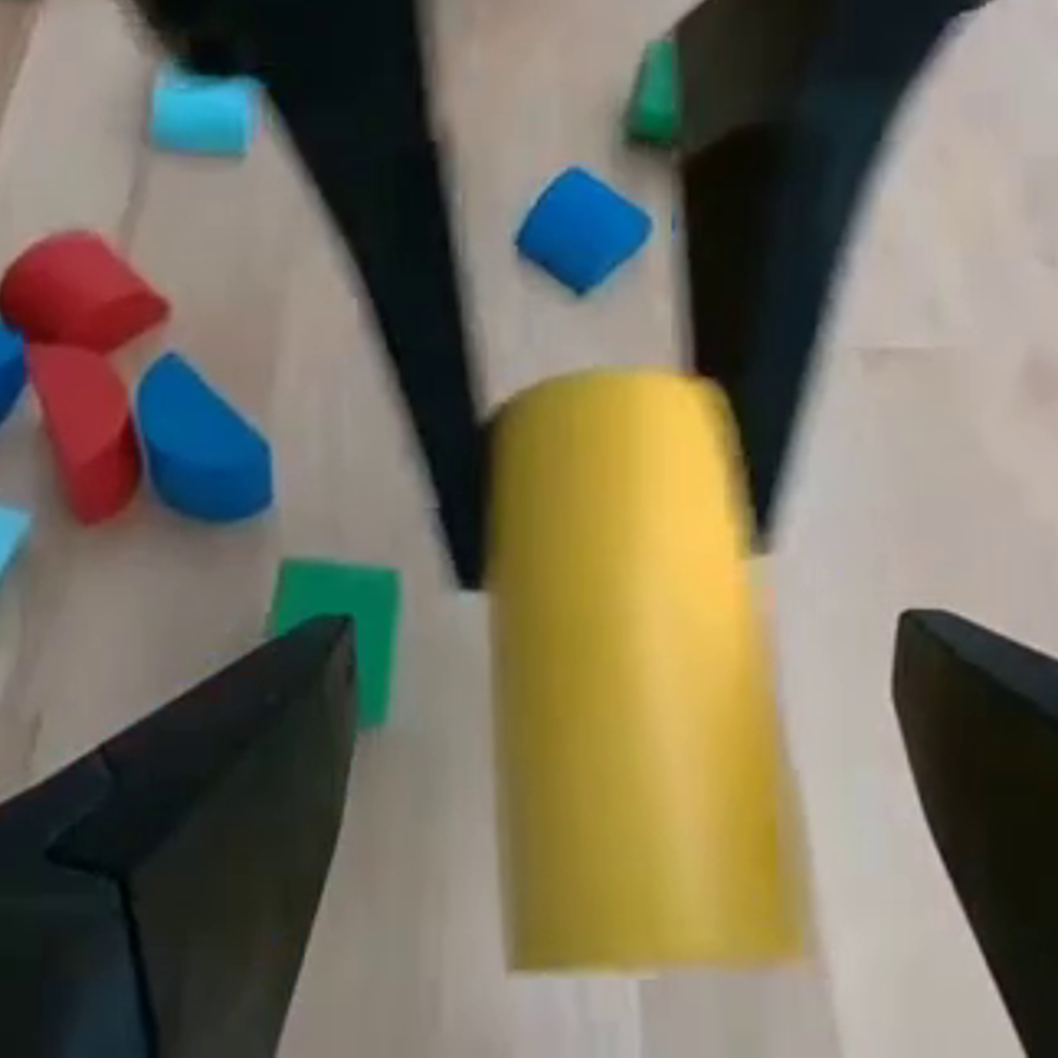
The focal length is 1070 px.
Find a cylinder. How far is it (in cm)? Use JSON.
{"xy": [637, 666], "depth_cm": 10.4}
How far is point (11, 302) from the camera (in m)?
0.293
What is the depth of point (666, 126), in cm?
37.4
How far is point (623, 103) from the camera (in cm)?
40.1
